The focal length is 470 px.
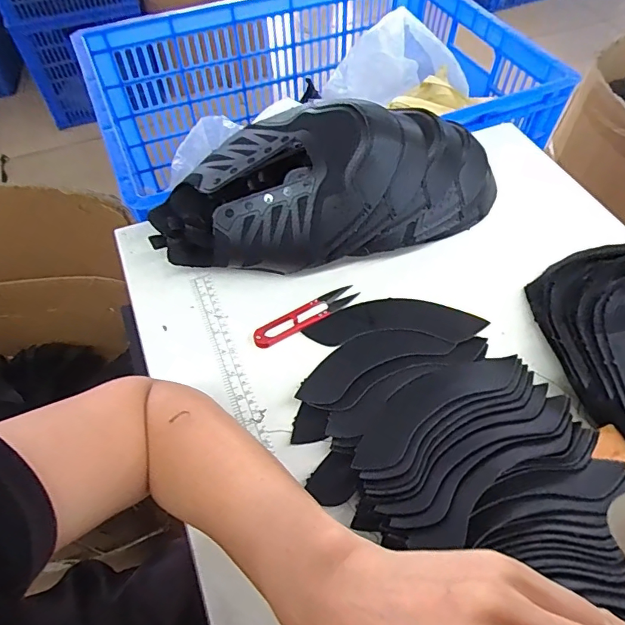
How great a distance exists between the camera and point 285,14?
891mm

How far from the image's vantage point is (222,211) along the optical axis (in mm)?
454

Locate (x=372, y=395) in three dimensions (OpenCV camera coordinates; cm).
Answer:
(5.3, 7.4, 41.9)

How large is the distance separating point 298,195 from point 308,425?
21.3cm

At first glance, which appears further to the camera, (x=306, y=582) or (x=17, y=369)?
(x=17, y=369)

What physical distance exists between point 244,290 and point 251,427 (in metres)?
0.15

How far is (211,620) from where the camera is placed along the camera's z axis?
33.4 cm

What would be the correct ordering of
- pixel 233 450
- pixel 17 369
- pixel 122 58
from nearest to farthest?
pixel 233 450
pixel 122 58
pixel 17 369

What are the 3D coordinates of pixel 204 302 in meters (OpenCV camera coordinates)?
(-0.112, -0.011, 0.489)

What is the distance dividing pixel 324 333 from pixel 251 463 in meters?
0.21

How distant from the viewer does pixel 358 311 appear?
477 millimetres

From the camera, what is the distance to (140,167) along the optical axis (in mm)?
977

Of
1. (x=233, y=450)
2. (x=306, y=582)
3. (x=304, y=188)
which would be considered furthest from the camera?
(x=304, y=188)

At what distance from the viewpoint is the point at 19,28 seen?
5.354 ft

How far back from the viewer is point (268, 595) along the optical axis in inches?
8.29

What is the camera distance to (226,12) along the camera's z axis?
845mm

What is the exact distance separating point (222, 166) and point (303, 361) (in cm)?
21.2

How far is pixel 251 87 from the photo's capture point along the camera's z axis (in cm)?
96.3

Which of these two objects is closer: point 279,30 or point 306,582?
point 306,582

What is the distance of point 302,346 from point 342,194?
0.488 feet

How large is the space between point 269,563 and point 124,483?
0.11 m

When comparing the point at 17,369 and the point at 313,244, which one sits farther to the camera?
the point at 17,369

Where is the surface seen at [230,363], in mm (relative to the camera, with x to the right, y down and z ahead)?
(-78, 49, 451)
